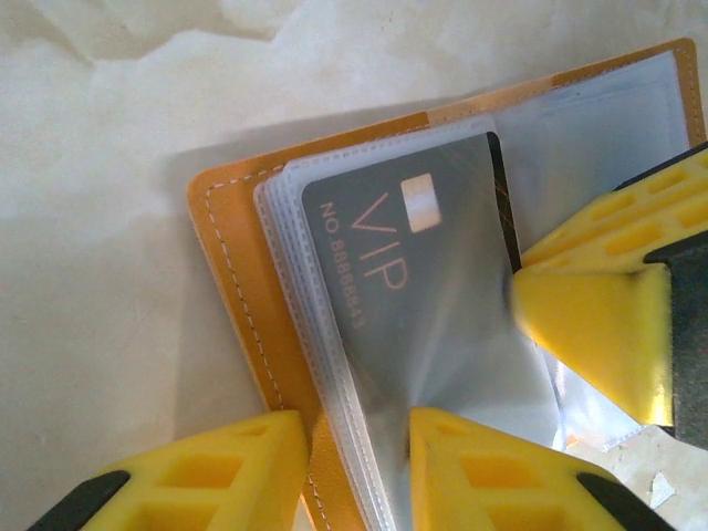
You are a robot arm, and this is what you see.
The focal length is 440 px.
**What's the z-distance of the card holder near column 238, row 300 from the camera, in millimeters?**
~85 mm

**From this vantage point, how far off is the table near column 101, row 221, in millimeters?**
~78 mm

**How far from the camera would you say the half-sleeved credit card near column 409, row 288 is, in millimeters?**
~90 mm

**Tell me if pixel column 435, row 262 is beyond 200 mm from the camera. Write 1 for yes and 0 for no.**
0

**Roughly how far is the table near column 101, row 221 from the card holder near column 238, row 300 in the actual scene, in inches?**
~1 in

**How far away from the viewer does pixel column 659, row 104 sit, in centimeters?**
~13 cm

